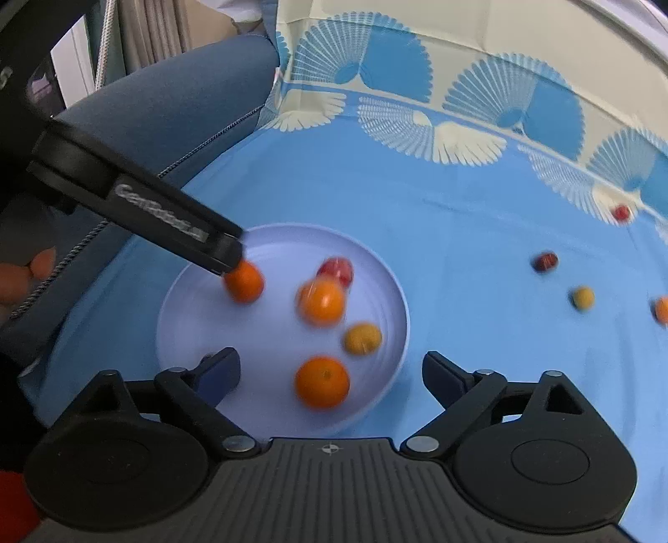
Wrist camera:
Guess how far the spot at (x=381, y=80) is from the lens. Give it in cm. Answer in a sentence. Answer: The z-distance from the camera to the spot at (x=381, y=80) is 47.3 cm.
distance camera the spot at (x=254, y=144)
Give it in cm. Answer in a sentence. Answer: The spot at (x=254, y=144) is at a depth of 44.9 cm.
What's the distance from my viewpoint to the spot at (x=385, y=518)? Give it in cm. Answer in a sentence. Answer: From the lens, the spot at (x=385, y=518) is about 3.8 cm away.
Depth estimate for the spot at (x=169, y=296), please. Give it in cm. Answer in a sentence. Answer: From where the picture was taken, the spot at (x=169, y=296) is about 23.7 cm away.
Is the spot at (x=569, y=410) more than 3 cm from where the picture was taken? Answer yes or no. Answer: Yes.
